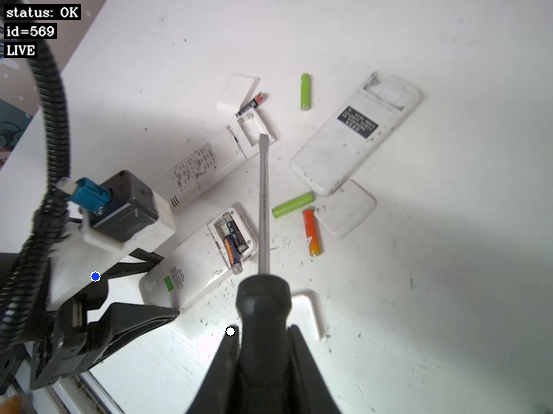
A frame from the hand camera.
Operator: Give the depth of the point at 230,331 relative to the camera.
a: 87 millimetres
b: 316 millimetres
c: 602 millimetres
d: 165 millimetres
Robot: a
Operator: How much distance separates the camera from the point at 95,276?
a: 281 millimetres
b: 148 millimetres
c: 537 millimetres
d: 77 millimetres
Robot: b
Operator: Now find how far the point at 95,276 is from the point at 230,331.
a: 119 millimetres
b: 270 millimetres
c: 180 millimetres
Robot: a
